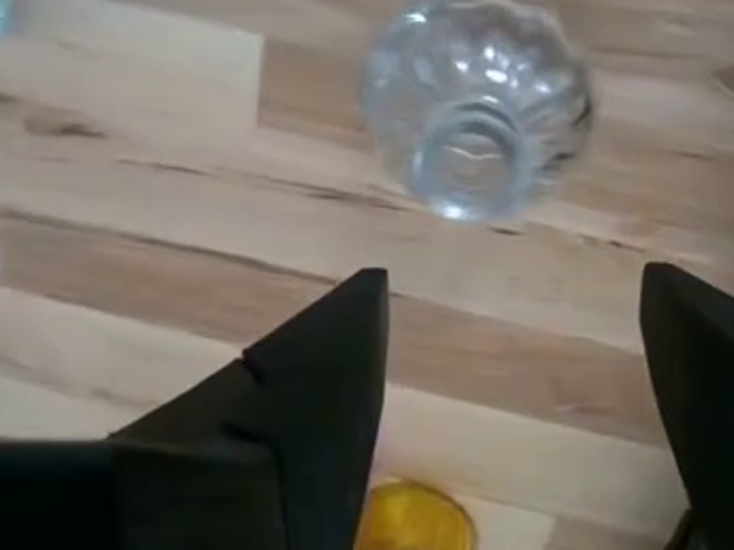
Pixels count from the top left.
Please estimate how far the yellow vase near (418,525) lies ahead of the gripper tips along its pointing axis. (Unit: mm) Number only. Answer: 137
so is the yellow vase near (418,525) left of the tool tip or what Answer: Yes
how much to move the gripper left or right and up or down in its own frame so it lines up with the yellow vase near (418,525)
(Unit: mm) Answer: left 26 / down 197
